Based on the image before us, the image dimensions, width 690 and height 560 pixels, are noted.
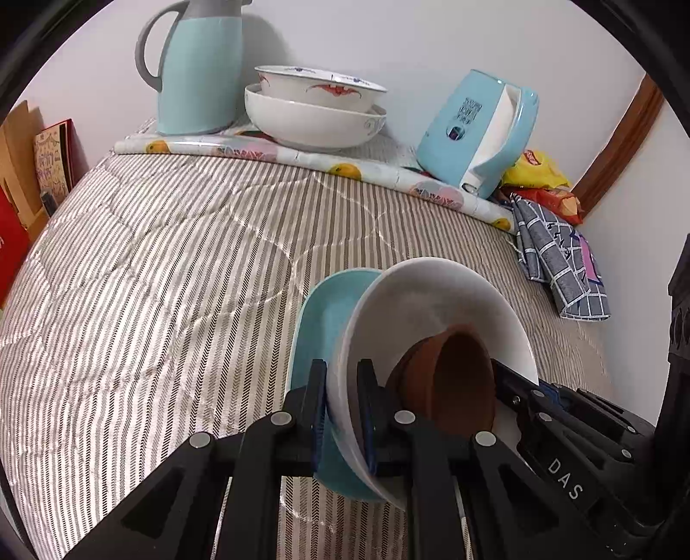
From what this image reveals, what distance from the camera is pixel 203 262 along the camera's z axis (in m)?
0.19

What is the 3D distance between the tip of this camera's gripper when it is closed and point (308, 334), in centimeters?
2.7

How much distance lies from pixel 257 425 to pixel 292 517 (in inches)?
4.13

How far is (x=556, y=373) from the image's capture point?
0.24m

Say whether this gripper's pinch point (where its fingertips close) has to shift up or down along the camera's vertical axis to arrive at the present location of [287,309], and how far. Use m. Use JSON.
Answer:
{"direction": "up", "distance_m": 0.027}

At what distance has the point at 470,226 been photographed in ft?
1.08

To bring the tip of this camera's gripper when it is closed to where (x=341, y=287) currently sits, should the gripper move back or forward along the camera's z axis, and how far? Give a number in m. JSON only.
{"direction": "forward", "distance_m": 0.036}

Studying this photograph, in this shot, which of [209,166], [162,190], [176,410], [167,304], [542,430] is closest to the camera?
[542,430]

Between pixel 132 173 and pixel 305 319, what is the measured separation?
29.5 cm

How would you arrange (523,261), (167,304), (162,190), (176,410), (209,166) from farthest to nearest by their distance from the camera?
(523,261)
(209,166)
(162,190)
(167,304)
(176,410)

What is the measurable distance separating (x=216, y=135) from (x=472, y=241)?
35.5 cm

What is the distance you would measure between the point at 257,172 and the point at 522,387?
0.31m

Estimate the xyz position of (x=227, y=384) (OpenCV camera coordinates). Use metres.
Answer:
(-0.073, 0.055, 0.154)

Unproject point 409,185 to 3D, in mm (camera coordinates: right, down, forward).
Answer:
(85, -142, 299)

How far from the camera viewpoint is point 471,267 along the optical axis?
28.0 cm

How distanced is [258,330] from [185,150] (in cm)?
25.6

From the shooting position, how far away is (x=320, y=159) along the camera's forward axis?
277mm

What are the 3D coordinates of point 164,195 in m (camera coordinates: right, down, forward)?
(-0.183, -0.108, 0.216)

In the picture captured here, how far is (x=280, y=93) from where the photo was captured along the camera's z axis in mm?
226

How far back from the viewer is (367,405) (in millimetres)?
85

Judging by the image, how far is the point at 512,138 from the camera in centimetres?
22.3

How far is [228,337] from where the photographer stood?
17.0 centimetres

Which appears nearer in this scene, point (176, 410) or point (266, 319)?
point (176, 410)

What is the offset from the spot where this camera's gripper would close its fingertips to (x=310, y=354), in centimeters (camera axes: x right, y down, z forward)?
(-1.6, -0.5, 1.1)

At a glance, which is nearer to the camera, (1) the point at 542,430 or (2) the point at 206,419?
(1) the point at 542,430

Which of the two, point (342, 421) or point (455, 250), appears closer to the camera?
point (342, 421)

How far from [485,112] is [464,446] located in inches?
15.25
